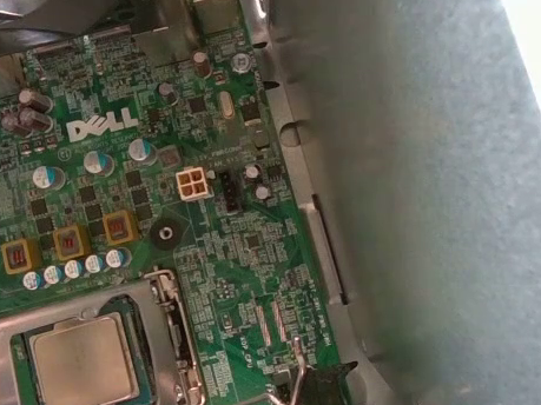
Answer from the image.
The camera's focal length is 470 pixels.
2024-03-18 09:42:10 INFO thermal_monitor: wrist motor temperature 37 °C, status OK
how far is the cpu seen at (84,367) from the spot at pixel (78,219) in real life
52 millimeters

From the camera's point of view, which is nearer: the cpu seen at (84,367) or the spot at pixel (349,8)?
the spot at pixel (349,8)

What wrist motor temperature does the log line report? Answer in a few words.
37 °C

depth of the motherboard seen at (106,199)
174 millimeters

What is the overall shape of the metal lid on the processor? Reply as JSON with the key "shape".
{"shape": "square"}

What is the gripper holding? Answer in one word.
Nothing

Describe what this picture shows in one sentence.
A green Dell circuit board with a processor in its socket, capacitors and connectors sits inside a grey metal computer case.

